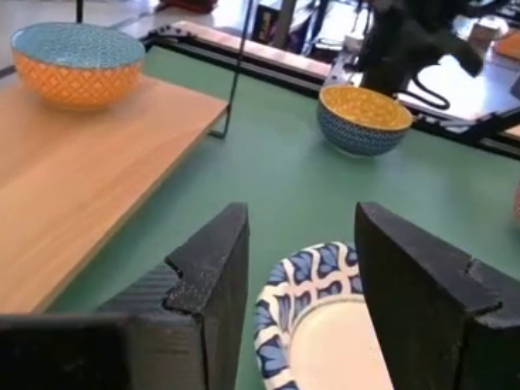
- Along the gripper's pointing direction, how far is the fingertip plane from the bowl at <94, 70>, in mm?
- Approx. 310 millimetres.
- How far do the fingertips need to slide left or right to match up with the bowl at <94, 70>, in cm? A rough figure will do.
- 16 centimetres to the left, more or less.
